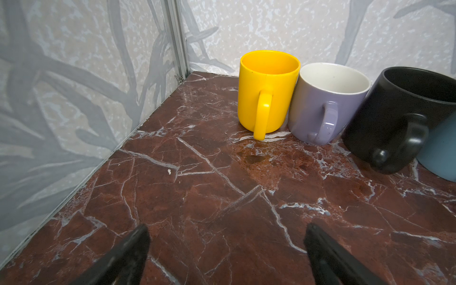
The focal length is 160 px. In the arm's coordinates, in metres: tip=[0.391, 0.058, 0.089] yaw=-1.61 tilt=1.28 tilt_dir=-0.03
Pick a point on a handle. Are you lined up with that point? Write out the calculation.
Handle: at (265, 99)
Going straight down, the gripper lands at: (227, 267)
Offset right in the image ≈ 0.046 m
Offset up in the image ≈ 0.133 m
Image right, in the arm's axes = (cos(yaw), sin(yaw)) = (cos(-1.61), sin(-1.61)) = (-0.039, -0.999)
Image up, in the arm's axes = (-sin(yaw), cos(yaw)) = (0.999, -0.039)
Move = offset right × image right + offset up × image up = 0.046 × (-0.039, -0.999) + 0.133 × (0.999, -0.039) = (0.131, -0.051) m
Target = tip + move = (0.391, 0.058) + (0.131, -0.051) = (0.522, 0.007) m
Distance to move = √(0.131² + (-0.051)²) = 0.141 m
Lined up (within 0.02 m)? 0.141 ≥ 0.02, so no
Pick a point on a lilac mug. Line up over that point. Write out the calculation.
Lilac mug: at (319, 95)
Going straight down, the gripper lands at: (227, 267)
Offset right in the image ≈ 0.113 m
Offset up in the image ≈ 0.143 m
Image right, in the arm's axes = (cos(yaw), sin(yaw)) = (cos(-1.61), sin(-1.61)) = (-0.039, -0.999)
Image up, in the arm's axes = (-sin(yaw), cos(yaw)) = (0.999, -0.039)
Move = offset right × image right + offset up × image up = 0.113 × (-0.039, -0.999) + 0.143 × (0.999, -0.039) = (0.138, -0.118) m
Target = tip + move = (0.391, 0.058) + (0.138, -0.118) = (0.529, -0.060) m
Distance to move = √(0.138² + (-0.118)²) = 0.182 m
Lined up already (within 0.02 m)? 0.182 ≥ 0.02, so no
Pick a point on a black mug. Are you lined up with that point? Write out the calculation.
Black mug: at (410, 100)
Going straight down, the gripper lands at: (227, 267)
Offset right in the image ≈ 0.192 m
Offset up in the image ≈ 0.112 m
Image right, in the arm's axes = (cos(yaw), sin(yaw)) = (cos(-1.61), sin(-1.61)) = (-0.039, -0.999)
Image up, in the arm's axes = (-sin(yaw), cos(yaw)) = (0.999, -0.039)
Move = offset right × image right + offset up × image up = 0.192 × (-0.039, -0.999) + 0.112 × (0.999, -0.039) = (0.104, -0.196) m
Target = tip + move = (0.391, 0.058) + (0.104, -0.196) = (0.495, -0.138) m
Distance to move = √(0.104² + (-0.196)²) = 0.222 m
Lined up (within 0.02 m)? 0.222 ≥ 0.02, so no
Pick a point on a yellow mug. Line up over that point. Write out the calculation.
Yellow mug: at (269, 68)
Going straight down, the gripper lands at: (227, 267)
Offset right in the image ≈ 0.071 m
Offset up in the image ≈ 0.226 m
Image right, in the arm's axes = (cos(yaw), sin(yaw)) = (cos(-1.61), sin(-1.61)) = (-0.039, -0.999)
Image up, in the arm's axes = (-sin(yaw), cos(yaw)) = (0.999, -0.039)
Move = offset right × image right + offset up × image up = 0.071 × (-0.039, -0.999) + 0.226 × (0.999, -0.039) = (0.223, -0.080) m
Target = tip + move = (0.391, 0.058) + (0.223, -0.080) = (0.614, -0.022) m
Distance to move = √(0.223² + (-0.080)²) = 0.237 m
Lined up already (within 0.02 m)? 0.237 ≥ 0.02, so no
